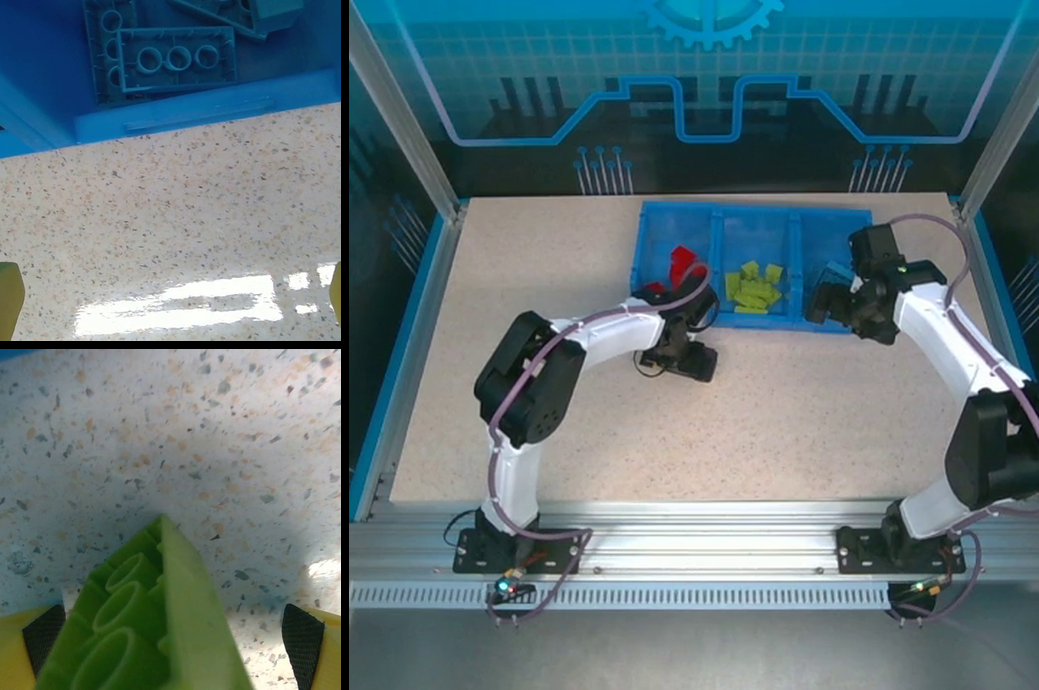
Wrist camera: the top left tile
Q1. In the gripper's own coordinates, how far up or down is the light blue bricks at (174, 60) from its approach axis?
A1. up 0.040 m

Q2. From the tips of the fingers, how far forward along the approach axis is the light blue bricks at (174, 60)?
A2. 0.115 m

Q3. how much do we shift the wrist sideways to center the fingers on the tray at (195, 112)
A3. right 0.010 m

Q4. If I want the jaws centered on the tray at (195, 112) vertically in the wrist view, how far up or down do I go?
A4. up 0.021 m

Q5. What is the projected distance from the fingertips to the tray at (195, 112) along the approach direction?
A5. 0.084 m

